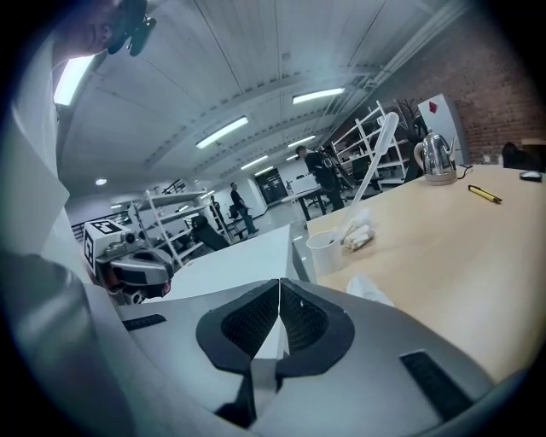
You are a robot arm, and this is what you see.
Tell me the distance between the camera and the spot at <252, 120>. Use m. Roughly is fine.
2.8 m
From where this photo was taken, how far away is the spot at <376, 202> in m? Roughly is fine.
0.5 m
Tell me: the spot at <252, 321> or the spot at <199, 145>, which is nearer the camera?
the spot at <252, 321>
